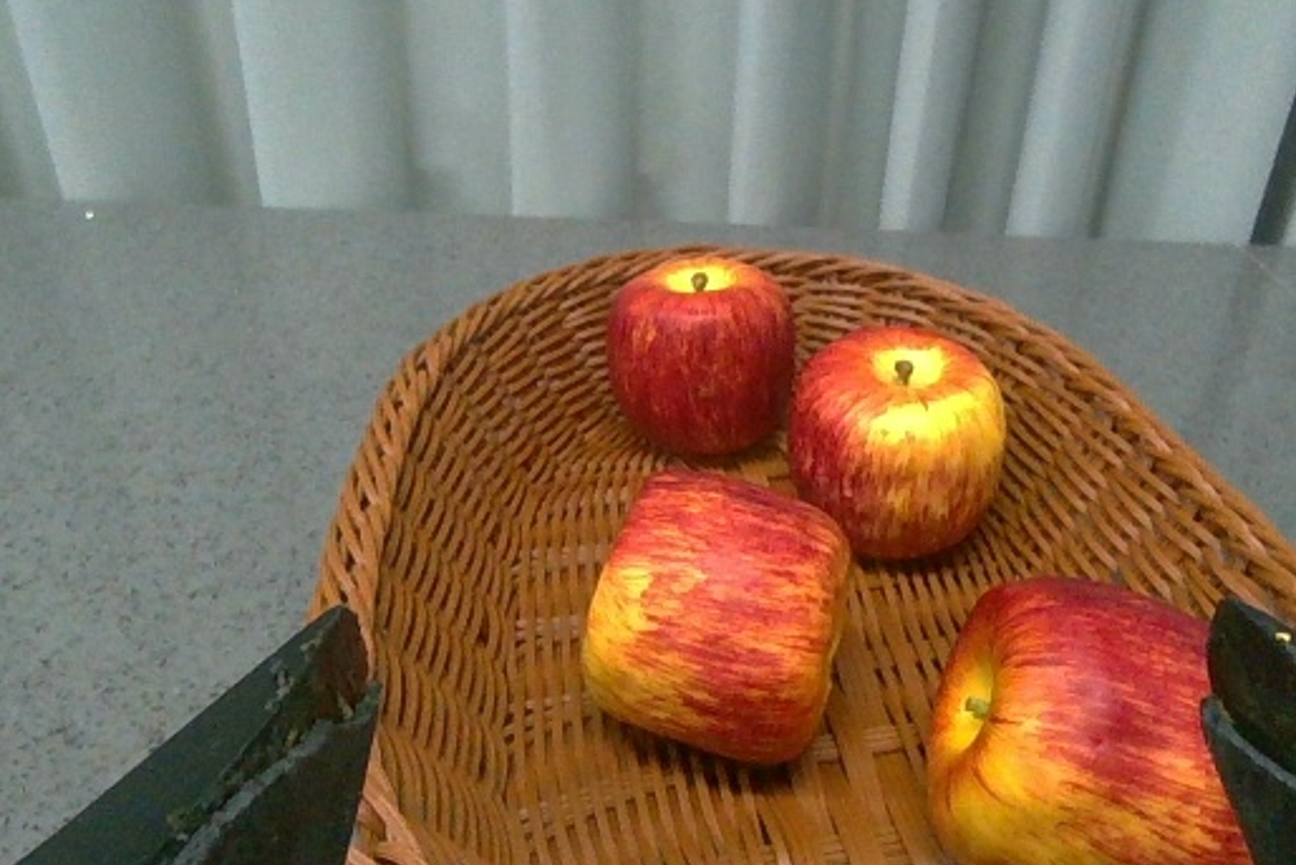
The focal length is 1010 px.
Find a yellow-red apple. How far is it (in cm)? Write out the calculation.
Position in the image: (893, 442)
Endpoints: (896, 326), (896, 558)
Span in the image = 558 − 326 = 232 px
True span ≈ 7.5 cm
Distance from the camera = focal length × true span / span in the image = 1010 × 7.5 / 232 = 32.7 cm
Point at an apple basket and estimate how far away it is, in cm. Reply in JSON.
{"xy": [545, 846], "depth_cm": 23.7}
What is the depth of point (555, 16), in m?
0.598
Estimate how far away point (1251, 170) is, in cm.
63.0
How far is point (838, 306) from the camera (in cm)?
41.4
